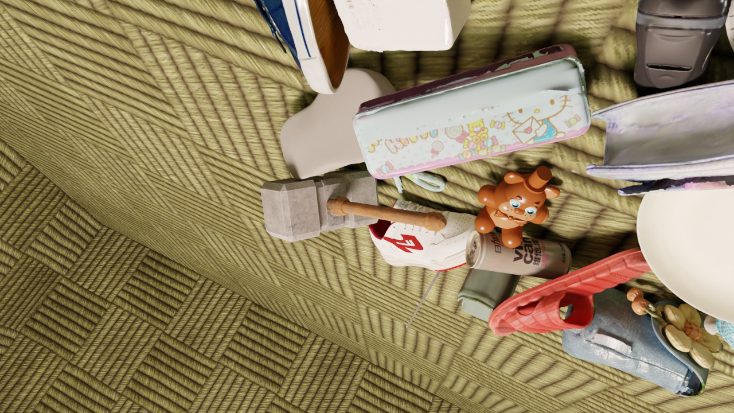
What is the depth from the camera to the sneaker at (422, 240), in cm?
83.3
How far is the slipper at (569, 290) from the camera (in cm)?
69.7
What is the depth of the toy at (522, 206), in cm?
64.9
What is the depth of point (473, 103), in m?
0.464
